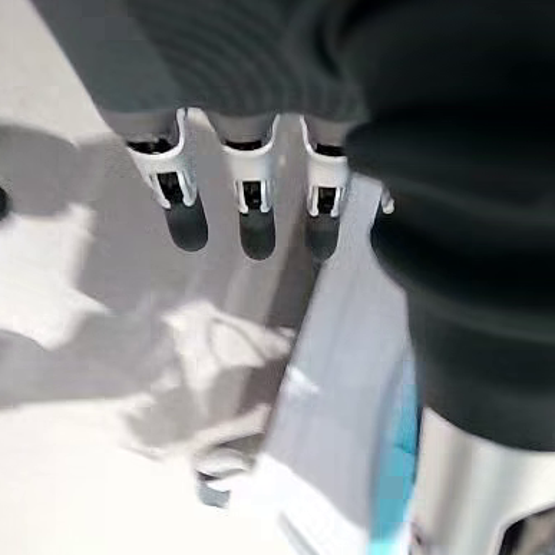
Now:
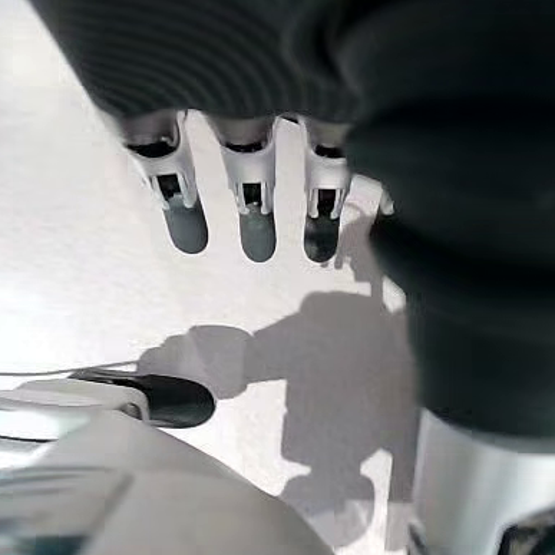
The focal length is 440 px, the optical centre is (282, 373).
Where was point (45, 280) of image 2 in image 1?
out of view
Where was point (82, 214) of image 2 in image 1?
out of view
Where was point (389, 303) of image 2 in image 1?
hidden
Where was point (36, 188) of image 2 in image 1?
out of view
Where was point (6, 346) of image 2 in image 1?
out of view
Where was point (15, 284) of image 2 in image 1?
out of view
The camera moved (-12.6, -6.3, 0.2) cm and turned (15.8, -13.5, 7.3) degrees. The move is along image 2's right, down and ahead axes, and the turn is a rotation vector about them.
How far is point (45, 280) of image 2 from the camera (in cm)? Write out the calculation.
Same point in image 1: out of view, so can't triangulate
Depth ≈ 62.7 cm
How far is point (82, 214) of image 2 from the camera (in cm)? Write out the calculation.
Same point in image 1: out of view, so can't triangulate
Depth ≈ 63.2 cm
